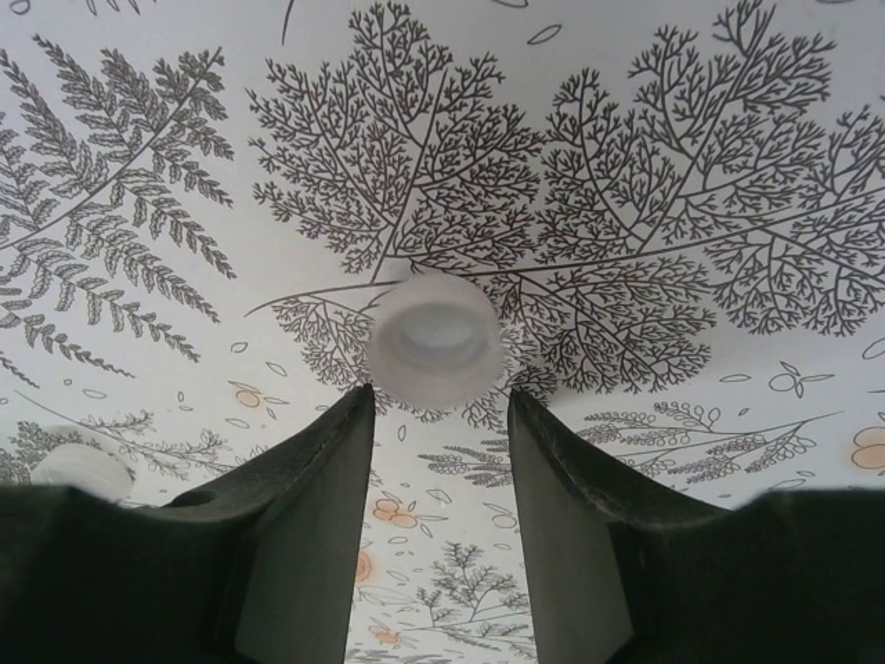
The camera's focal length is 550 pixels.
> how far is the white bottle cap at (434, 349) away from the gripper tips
About 15 mm.
